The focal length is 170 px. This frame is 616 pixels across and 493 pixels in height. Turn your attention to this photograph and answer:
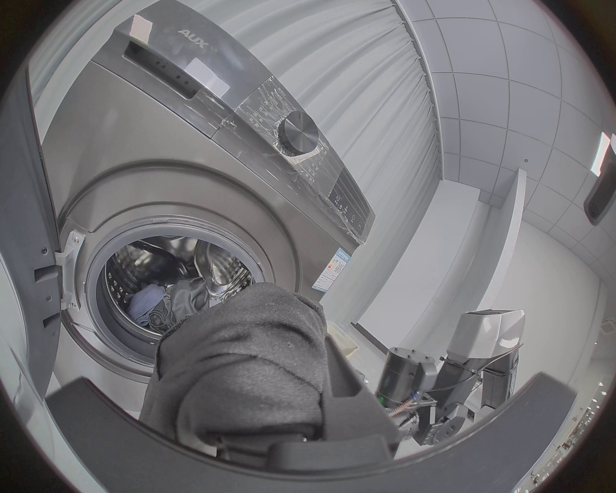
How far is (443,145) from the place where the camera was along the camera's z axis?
1.772 meters

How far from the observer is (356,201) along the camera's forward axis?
0.340 metres

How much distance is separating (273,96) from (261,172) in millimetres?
106

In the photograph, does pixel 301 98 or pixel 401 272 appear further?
pixel 401 272

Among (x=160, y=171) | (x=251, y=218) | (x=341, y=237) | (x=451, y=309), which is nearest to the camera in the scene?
(x=160, y=171)

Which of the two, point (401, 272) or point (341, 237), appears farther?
point (401, 272)

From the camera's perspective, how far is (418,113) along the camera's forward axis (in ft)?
4.034

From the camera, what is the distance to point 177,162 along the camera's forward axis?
0.480 ft

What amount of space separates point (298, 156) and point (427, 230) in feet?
8.673

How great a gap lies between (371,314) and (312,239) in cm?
228.2

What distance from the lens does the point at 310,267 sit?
342 mm

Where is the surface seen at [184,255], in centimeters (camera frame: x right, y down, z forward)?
(-37.4, 2.9, 43.8)

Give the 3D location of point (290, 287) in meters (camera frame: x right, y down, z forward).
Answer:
(-0.037, 0.087, 0.341)

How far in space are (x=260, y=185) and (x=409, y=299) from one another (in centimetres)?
242.2

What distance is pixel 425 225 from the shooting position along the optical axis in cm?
218.8

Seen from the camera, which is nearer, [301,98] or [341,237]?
[341,237]

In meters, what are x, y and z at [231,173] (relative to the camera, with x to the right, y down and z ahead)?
(-0.094, -0.089, 0.186)

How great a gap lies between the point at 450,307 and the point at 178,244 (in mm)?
2768

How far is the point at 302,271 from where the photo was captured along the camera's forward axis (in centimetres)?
33.6

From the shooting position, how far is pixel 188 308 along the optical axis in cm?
34.7

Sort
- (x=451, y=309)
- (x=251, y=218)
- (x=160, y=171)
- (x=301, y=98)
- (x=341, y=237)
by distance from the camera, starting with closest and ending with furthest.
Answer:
(x=160, y=171), (x=251, y=218), (x=341, y=237), (x=301, y=98), (x=451, y=309)

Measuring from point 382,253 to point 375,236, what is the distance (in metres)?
0.360

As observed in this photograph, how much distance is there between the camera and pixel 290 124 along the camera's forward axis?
18.3 centimetres
